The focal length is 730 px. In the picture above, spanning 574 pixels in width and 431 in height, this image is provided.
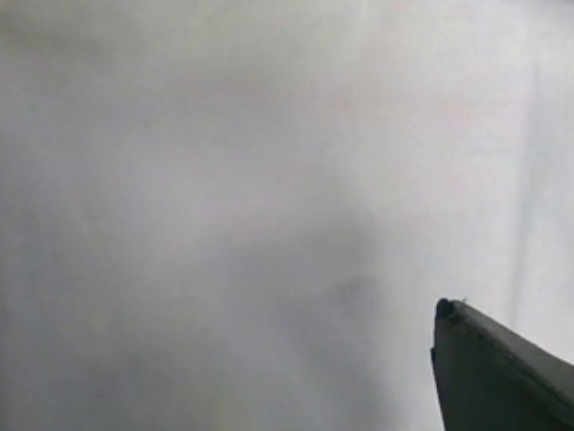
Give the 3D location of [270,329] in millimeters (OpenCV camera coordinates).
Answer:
(-4, 25, 158)

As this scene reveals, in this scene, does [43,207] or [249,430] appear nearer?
[43,207]

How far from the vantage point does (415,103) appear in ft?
0.594

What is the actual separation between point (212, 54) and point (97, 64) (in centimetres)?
2.5

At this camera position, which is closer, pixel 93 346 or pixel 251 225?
pixel 93 346

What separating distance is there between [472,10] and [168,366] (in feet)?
0.385

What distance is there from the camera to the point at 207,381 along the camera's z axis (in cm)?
14.8

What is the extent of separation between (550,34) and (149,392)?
0.484 feet

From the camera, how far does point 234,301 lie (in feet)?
0.503

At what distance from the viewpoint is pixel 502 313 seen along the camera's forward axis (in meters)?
0.198

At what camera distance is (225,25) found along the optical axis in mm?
150

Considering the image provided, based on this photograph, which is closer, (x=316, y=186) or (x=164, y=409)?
(x=164, y=409)

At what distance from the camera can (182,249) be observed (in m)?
0.147

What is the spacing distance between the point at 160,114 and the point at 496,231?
9.9 centimetres

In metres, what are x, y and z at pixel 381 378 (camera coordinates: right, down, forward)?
(0.022, 0.039, 0.174)

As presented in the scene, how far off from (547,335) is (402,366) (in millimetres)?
56

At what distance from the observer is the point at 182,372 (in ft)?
0.475

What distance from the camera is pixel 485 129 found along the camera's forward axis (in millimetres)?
193

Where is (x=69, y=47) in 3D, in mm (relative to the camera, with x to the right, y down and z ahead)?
(-40, -31, 133)

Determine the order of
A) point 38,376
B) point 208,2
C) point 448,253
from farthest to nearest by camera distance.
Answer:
point 448,253
point 208,2
point 38,376

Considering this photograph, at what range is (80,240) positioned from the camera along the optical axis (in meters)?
0.134

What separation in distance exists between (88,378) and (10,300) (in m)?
0.021

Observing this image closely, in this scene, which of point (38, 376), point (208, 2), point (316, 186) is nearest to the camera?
point (38, 376)
